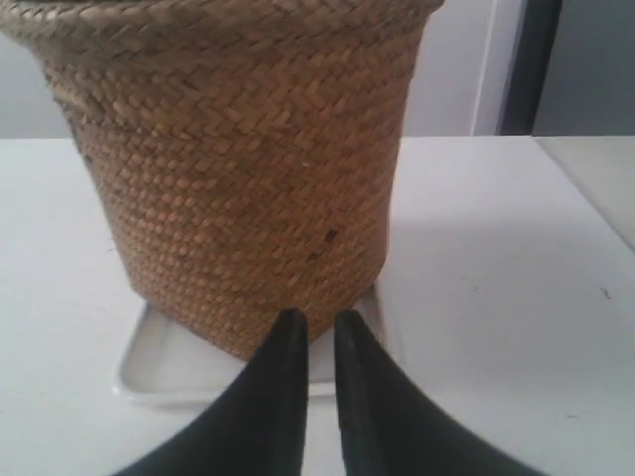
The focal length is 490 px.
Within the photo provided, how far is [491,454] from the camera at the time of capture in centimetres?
6.3

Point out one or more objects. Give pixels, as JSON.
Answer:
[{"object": "tray", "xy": [160, 368]}, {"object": "basket", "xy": [239, 178]}]

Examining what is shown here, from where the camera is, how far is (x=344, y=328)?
0.345ft

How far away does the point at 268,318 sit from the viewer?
290mm

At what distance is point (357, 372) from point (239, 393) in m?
0.021

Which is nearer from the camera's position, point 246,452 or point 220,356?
point 246,452

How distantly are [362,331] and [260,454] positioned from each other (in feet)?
0.147

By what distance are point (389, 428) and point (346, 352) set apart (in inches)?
1.05

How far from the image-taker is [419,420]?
7.2cm

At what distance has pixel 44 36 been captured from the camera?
202mm

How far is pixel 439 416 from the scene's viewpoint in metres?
0.074

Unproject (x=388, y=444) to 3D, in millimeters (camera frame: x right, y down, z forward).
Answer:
(10, 30, 65)

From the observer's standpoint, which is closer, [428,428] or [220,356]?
[428,428]

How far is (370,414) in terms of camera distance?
2.91 inches

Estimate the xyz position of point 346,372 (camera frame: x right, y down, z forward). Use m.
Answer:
(0.006, 0.029, 0.092)

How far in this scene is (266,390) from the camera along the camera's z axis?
3.19 inches
